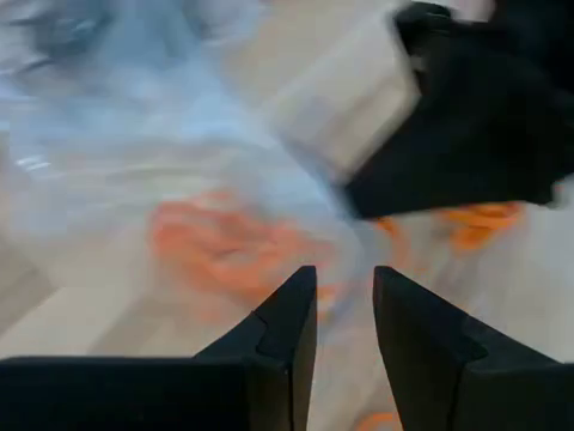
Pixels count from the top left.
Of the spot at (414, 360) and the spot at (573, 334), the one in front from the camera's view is the spot at (414, 360).
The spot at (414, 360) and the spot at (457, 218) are one hundred seventy-nine millimetres apart.
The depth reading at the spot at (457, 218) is two hundred thirty-one millimetres.
